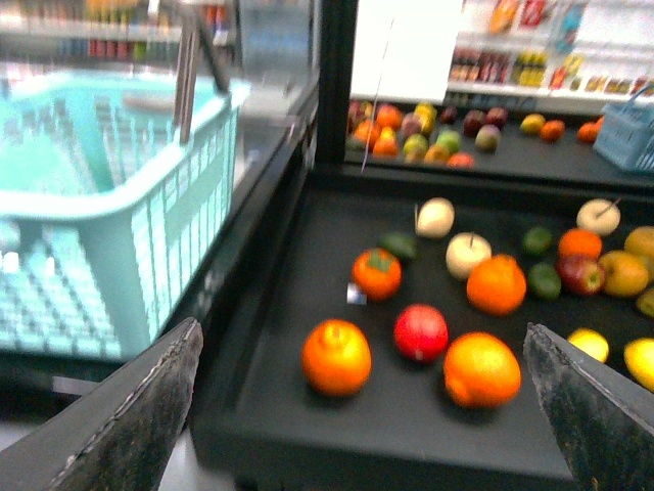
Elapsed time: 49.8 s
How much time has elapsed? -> 49.8 seconds
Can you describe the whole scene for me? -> Orange, red, yellow, green and cream-colored items that look like fruit and vegetables are spread over a dark display surface, with a large pale teal basket on the left. Behind them are more colorful produce-like items, a smaller blue basket on the right, and shelves of blurry goods. Two dark, textured gripper fingers reach in from the bottom corners.
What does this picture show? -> It shows a store-like display with colorful round fruit-like items scattered on a dark surface beside a light teal basket, with the gripper's fingers in the foreground.
distance camera the teal basket at pixel (112, 204)
Report lengths in centimetres. Roughly is fine. -> About 26 centimeters
Quick one: the point at (333, 94) nearer the lens than the point at (561, 367)? Answer yes or no. -> No
How much further from the camera does the point at (343, 130) appear to be than the point at (566, 317), in centimetres? Roughly is fine. -> About 23 centimeters
what depth is the point at (488, 370) at
Report lengths in centimetres. Roughly is fine. -> About 49 centimeters
